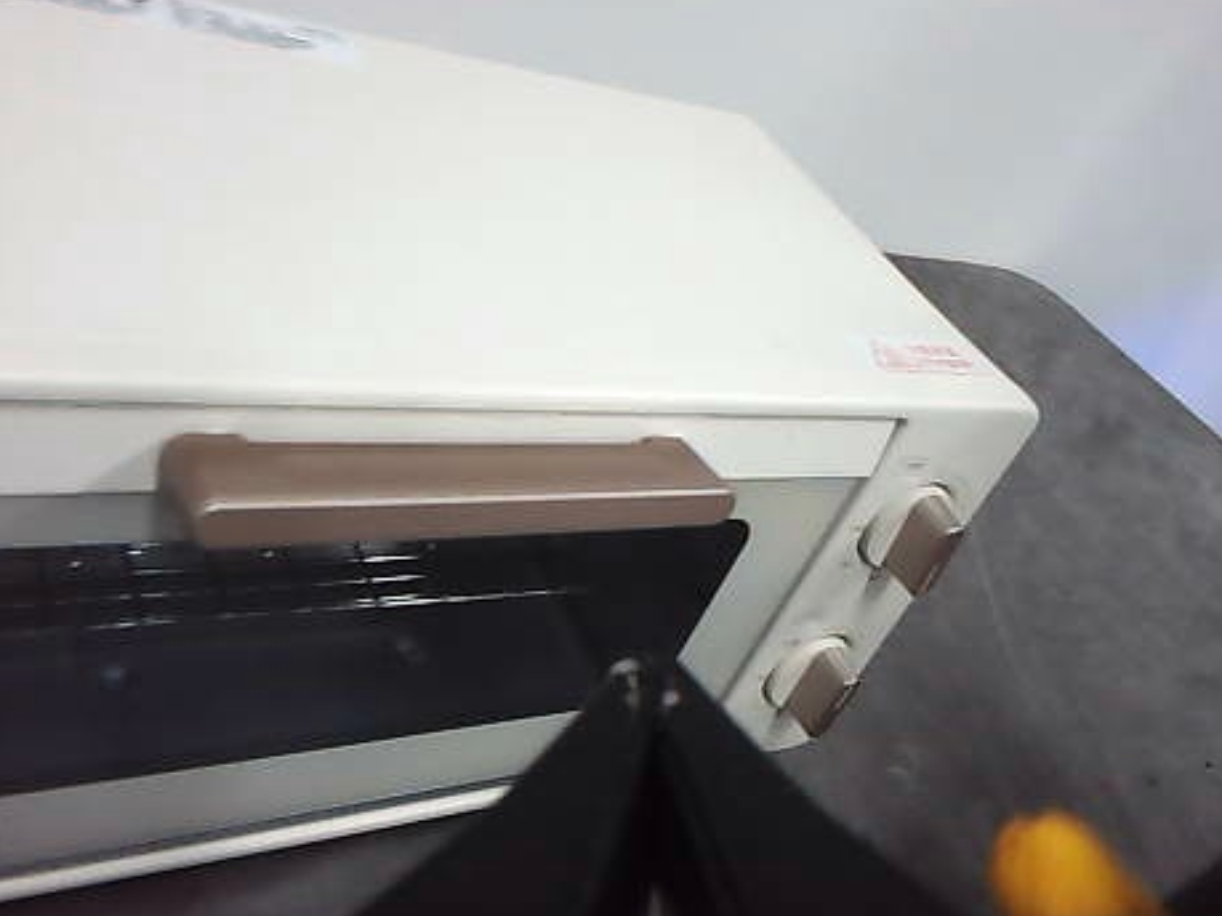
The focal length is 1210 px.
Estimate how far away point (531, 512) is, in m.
0.27
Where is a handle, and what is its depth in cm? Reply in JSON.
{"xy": [243, 493], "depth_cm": 23.5}
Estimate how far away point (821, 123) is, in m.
0.91
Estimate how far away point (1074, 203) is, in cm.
109.7
